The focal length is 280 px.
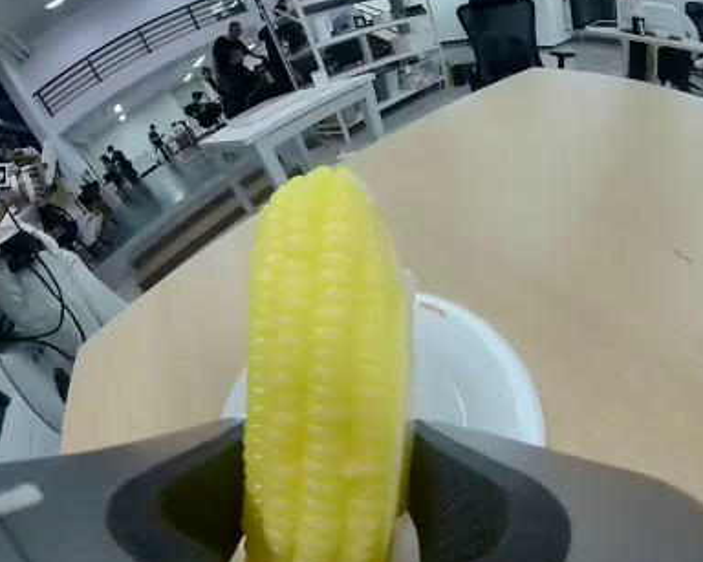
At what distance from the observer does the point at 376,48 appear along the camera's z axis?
3.377m

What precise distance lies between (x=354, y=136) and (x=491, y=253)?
303.4 centimetres

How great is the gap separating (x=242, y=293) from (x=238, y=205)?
2256mm

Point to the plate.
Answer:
[484, 367]

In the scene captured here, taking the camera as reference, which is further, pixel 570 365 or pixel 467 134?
pixel 467 134

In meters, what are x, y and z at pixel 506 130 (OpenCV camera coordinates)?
(0.194, -0.187, 0.297)

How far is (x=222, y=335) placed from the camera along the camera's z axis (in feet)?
0.666

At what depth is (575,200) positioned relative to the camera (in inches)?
7.29

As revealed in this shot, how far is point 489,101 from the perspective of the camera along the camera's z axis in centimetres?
38.1

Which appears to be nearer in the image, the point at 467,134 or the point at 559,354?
the point at 559,354

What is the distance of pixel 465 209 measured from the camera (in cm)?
21.8

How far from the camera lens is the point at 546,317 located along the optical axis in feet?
0.444

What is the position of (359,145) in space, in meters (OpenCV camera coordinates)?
(0.090, -1.346, 2.585)

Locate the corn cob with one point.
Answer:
[321,394]

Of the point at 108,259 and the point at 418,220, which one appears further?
the point at 108,259

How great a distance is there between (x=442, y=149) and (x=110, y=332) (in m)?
0.453

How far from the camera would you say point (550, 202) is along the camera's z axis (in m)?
0.193

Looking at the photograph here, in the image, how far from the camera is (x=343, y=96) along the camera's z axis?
90.9cm

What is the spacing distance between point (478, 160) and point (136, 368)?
39.6 cm
